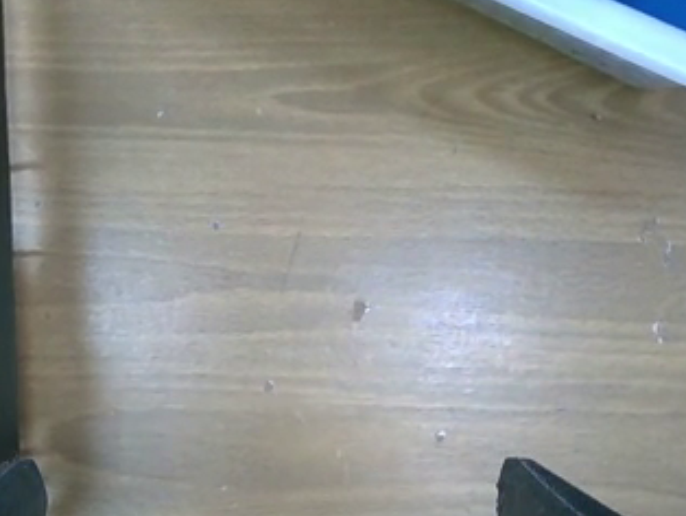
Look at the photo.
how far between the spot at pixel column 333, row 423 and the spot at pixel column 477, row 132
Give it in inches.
5.1 inches
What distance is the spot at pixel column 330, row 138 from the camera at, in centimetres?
35.5 centimetres
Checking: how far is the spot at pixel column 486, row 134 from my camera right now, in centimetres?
35.6 centimetres
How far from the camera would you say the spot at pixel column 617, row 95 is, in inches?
14.1 inches
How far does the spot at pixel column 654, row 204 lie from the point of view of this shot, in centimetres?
35.2 centimetres
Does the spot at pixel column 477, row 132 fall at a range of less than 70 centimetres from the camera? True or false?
true
